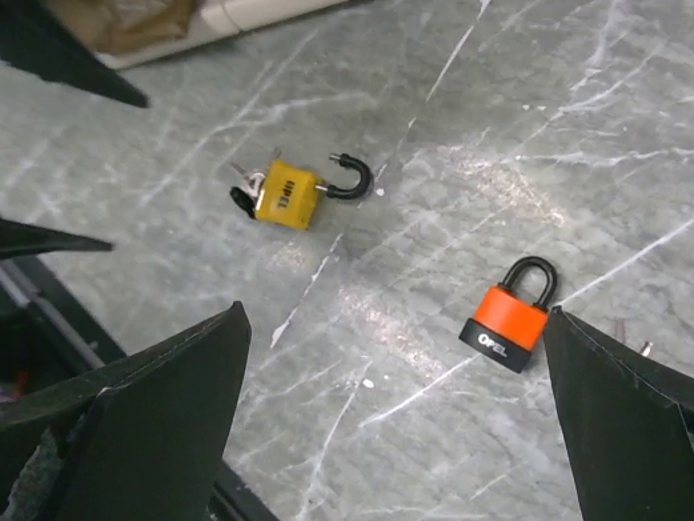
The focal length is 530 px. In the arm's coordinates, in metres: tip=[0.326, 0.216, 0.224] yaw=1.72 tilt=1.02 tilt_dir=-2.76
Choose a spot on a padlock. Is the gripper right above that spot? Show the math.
Padlock: at (505, 327)
Where the gripper would land: (517, 315)
Gap right in the image: about -0.007 m
Gap up in the image: about -0.007 m
Image right, in the arm's axes = (cos(yaw), sin(yaw)) = (cos(1.72), sin(1.72)) = (-0.149, 0.989)
Image up, in the arm's axes = (-sin(yaw), cos(yaw)) = (-0.989, -0.149)
Move = gap right * image right + gap up * image up = -0.007 * (-0.149, 0.989) + (-0.007) * (-0.989, -0.149) = (0.008, -0.006) m
Target = tip + move = (0.326, 0.216) + (0.008, -0.006) = (0.334, 0.210) m
Length of the move = sqrt(0.008^2 + (-0.006)^2) = 0.010 m
Lined up (within 0.02 m)? 0.010 < 0.02, so yes
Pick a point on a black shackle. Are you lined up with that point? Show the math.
Black shackle: at (529, 263)
Where the gripper would land: (517, 315)
Gap right in the image: about 0.006 m
Gap up in the image: about 0.034 m
Image right, in the arm's axes = (cos(yaw), sin(yaw)) = (cos(1.72), sin(1.72)) = (-0.149, 0.989)
Image up, in the arm's axes = (-sin(yaw), cos(yaw)) = (-0.989, -0.149)
Move = gap right * image right + gap up * image up = 0.006 * (-0.149, 0.989) + 0.034 * (-0.989, -0.149) = (-0.035, 0.001) m
Target = tip + move = (0.326, 0.216) + (-0.035, 0.001) = (0.291, 0.217) m
Length of the move = sqrt((-0.035)^2 + 0.001^2) = 0.035 m
Lined up (within 0.02 m)? 0.035 >= 0.02, so no
